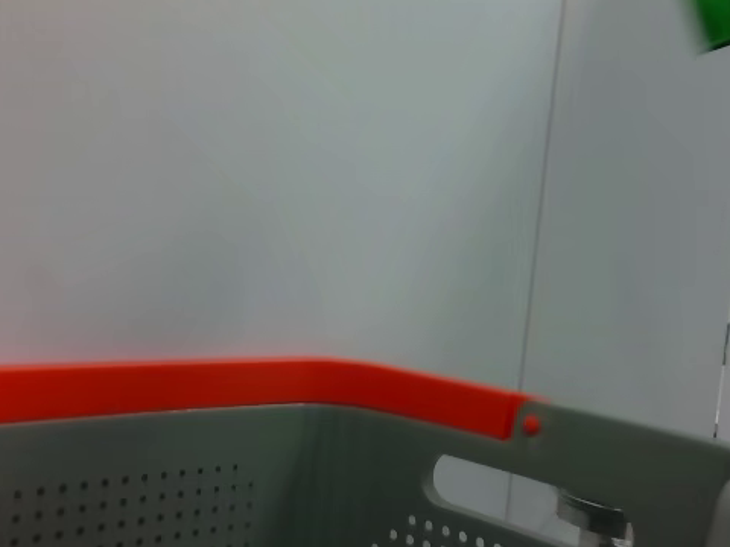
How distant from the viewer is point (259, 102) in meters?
0.479

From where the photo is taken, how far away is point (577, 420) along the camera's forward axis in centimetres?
42.0

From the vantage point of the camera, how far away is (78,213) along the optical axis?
0.414 metres

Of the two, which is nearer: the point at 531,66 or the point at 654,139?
the point at 531,66

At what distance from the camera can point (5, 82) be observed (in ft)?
1.262

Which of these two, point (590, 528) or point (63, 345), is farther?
point (590, 528)

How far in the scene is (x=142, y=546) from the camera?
0.430 m

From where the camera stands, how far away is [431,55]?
56.5 centimetres

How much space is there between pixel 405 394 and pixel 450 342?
0.136 m

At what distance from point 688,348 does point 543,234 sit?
284mm

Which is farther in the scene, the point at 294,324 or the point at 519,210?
the point at 519,210

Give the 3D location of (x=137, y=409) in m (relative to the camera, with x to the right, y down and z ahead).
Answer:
(-0.104, 0.062, 0.422)

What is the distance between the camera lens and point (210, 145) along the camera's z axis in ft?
1.510

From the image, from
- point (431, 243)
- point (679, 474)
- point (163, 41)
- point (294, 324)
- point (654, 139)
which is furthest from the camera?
point (654, 139)

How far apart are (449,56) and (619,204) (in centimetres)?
23.8

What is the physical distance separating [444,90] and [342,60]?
89mm

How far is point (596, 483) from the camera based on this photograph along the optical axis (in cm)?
40.9

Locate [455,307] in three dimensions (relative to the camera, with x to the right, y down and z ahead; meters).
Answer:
(0.060, 0.023, 0.610)

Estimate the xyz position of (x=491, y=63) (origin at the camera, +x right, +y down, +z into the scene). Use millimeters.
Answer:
(82, -137, 606)

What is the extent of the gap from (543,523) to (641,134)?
0.320m

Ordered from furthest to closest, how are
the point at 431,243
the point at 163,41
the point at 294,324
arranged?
the point at 431,243 > the point at 294,324 > the point at 163,41

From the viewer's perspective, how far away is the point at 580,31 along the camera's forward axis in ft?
2.206

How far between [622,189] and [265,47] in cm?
37.2
